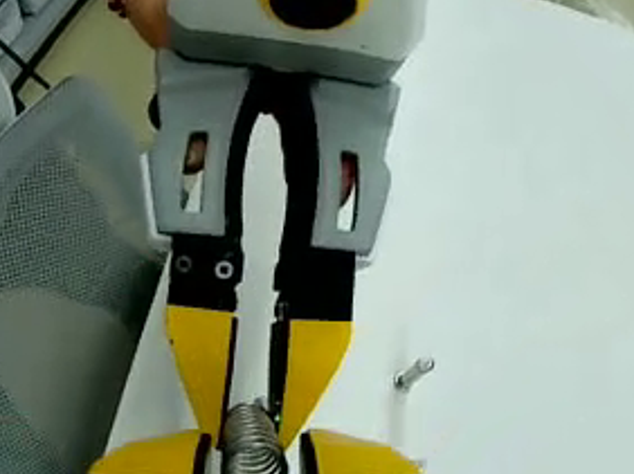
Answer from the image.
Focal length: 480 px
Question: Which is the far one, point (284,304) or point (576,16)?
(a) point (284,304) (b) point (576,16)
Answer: b

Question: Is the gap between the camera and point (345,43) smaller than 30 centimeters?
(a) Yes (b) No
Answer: a

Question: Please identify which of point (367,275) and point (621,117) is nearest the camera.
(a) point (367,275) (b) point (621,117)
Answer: a

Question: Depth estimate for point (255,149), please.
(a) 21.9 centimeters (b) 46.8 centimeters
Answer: b

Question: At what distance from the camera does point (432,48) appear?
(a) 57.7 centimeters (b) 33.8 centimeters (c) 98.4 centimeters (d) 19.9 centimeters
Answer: a

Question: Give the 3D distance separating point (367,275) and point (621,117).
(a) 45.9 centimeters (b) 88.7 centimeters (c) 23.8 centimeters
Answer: a

